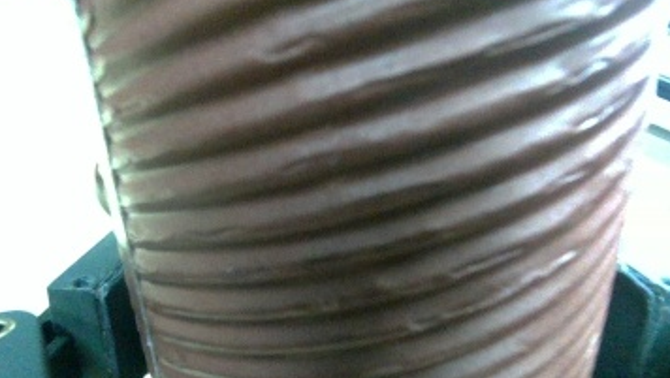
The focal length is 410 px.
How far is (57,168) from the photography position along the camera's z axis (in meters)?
0.24

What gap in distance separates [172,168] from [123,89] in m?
0.01

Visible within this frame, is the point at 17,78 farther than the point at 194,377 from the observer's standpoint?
Yes

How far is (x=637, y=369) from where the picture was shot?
7.1 cm

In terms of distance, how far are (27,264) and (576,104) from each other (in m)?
0.22

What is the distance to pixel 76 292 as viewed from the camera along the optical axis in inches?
2.45

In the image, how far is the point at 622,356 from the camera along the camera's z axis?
2.88 inches

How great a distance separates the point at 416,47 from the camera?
4.2 centimetres

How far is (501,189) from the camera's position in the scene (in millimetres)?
48

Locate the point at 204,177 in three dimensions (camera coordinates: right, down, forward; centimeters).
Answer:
(-1.5, -0.1, 4.6)

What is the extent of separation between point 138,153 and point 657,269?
3.34 inches

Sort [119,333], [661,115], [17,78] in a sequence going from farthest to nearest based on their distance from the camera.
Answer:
1. [661,115]
2. [17,78]
3. [119,333]

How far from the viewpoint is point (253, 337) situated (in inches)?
2.01

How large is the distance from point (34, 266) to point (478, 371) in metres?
0.21

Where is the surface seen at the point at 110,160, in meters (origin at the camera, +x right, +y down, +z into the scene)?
(-0.029, -0.004, 0.052)

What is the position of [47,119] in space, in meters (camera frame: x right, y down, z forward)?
(-0.202, -0.049, 0.279)

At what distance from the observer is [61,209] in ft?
0.71

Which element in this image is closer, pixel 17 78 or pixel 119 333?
pixel 119 333

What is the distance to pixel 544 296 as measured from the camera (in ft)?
0.18

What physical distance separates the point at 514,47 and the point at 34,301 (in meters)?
0.20

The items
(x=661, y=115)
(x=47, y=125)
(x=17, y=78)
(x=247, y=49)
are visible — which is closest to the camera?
(x=247, y=49)

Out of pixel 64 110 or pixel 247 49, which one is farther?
pixel 64 110
